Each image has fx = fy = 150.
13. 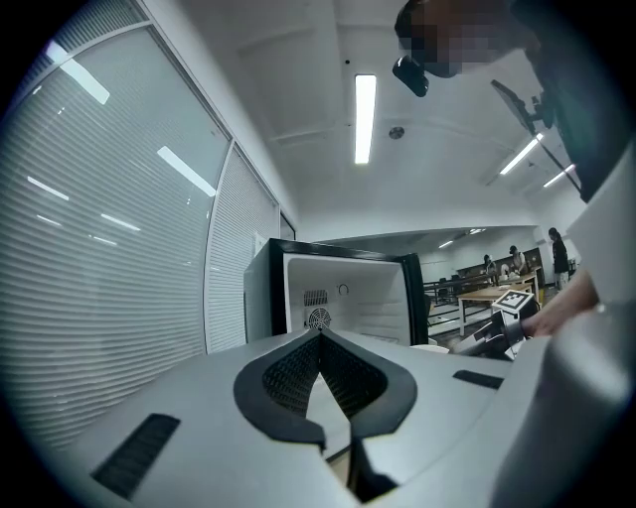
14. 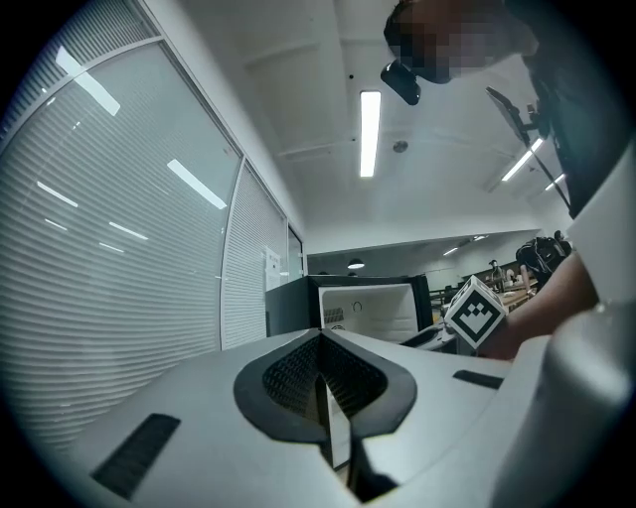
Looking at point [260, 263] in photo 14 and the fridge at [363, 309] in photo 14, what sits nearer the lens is the fridge at [363, 309] in photo 14.
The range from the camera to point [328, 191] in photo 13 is 3.03 m.
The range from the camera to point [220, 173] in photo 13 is 0.88 m.
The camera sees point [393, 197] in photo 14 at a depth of 2.99 m.
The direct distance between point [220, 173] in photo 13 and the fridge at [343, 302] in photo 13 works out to 1.15 m.
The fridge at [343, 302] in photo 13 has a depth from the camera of 0.53 m.
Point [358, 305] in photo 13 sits 0.54 m from the camera.
